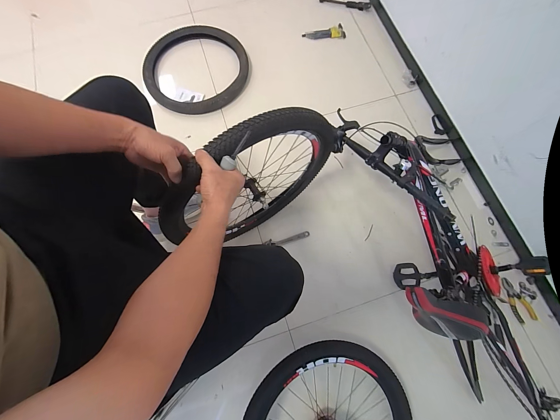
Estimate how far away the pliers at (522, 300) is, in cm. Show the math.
Edges: (505, 278), (531, 319)
True span across the line of sight ≈ 17.1 cm
Span in the image = √((531 − 505)² + (319 − 278)²) = 49 px
Focal length ≈ 240 px
Distance from the camera = focal length × true span / span in the image = 240 × 17.1 / 49 = 83.8 cm
